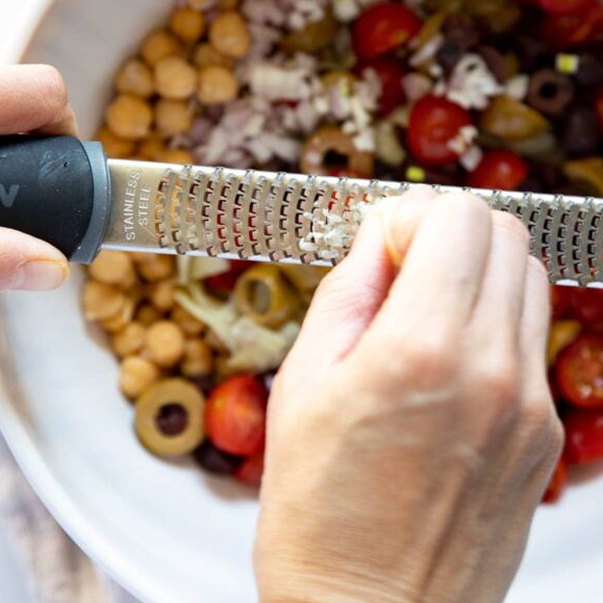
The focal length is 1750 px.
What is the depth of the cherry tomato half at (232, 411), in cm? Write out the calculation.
Edges: (241, 374), (242, 458)
Actual size ≈ 3.0 cm
Size in the image = sqrt((242 - 241)^2 + (458 - 374)^2) = 84 px
Distance = focal length * actual size / size in the image = 1750 * 3.0 / 84 = 62.5 cm
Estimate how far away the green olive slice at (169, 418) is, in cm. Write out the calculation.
Edges: (171, 377), (171, 460)
Actual size ≈ 2.9 cm
Size in the image = 460 - 377 = 83 px
Distance = focal length * actual size / size in the image = 1750 * 2.9 / 83 = 61.1 cm
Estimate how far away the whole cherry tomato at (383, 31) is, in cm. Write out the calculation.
Edges: (353, 49), (419, 17)
Actual size ≈ 2.7 cm
Size in the image = sqrt((419 - 353)^2 + (49 - 17)^2) = 73 px
Distance = focal length * actual size / size in the image = 1750 * 2.7 / 73 = 64.7 cm
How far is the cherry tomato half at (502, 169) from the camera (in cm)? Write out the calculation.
Edges: (470, 174), (528, 174)
Actual size ≈ 2.1 cm
Size in the image = 528 - 470 = 58 px
Distance = focal length * actual size / size in the image = 1750 * 2.1 / 58 = 63.4 cm
